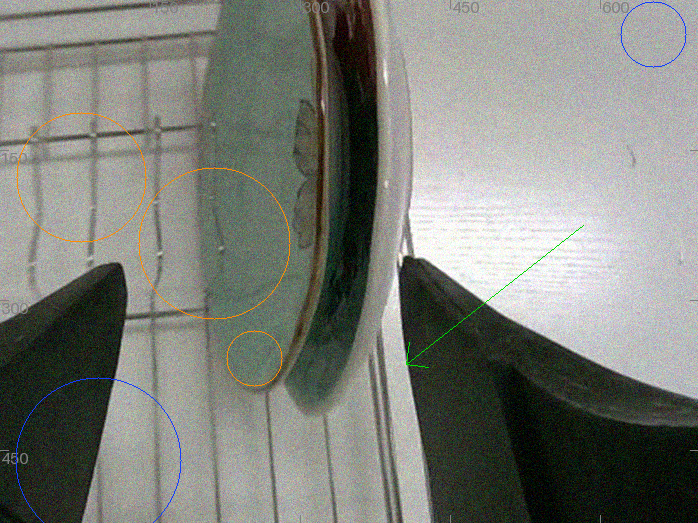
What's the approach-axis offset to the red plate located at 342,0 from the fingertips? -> 12.8 centimeters
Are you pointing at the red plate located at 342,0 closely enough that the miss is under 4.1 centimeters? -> Yes
